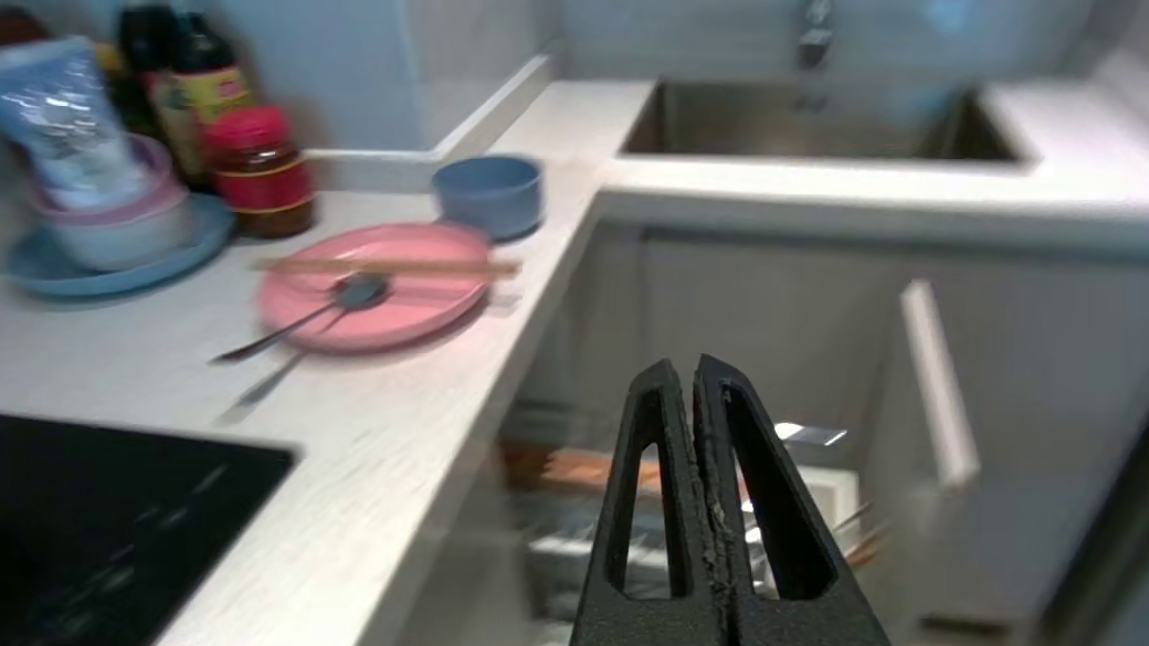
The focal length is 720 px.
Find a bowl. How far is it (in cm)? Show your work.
Location: (483, 186)
Edge pixels: (438, 198), (541, 198)
Apparent span = 541 − 438 = 103 px
Real span ≈ 10.2 cm
Depth = focal length × real span / apparent span = 720 × 10.2 / 103 = 71.3 cm
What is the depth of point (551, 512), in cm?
89.1
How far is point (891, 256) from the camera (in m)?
0.84
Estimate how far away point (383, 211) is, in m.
0.80
